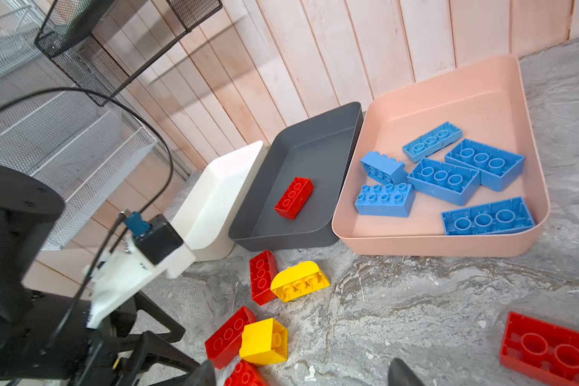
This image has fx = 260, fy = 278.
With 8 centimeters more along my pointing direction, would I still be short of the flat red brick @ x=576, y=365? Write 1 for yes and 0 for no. 0
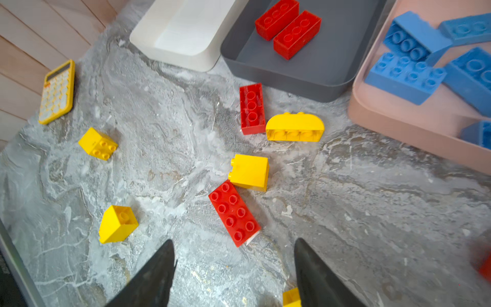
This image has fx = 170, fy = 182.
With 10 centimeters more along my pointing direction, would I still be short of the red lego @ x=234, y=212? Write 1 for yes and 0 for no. 0
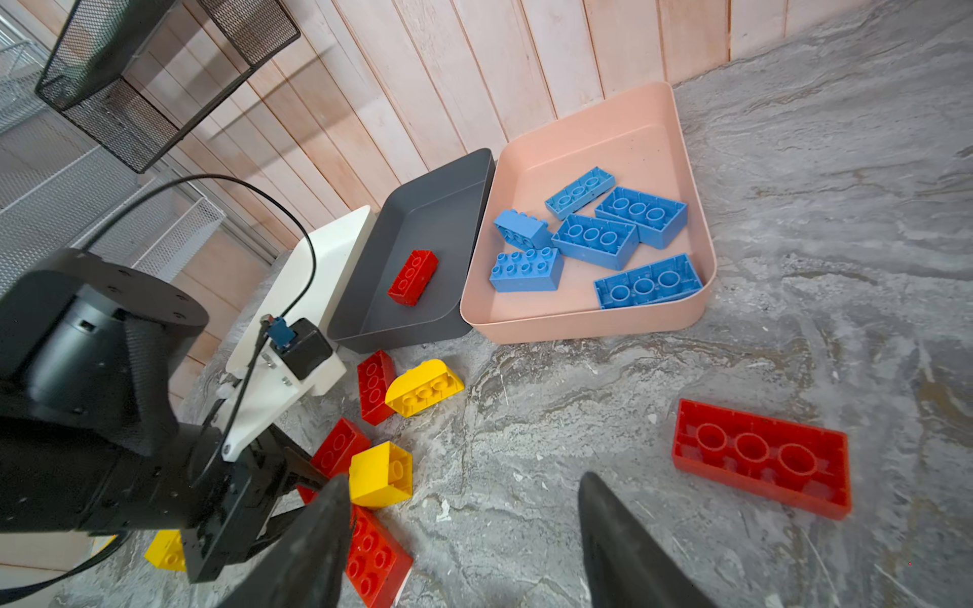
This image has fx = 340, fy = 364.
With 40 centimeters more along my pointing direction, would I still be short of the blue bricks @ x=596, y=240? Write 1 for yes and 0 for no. 0
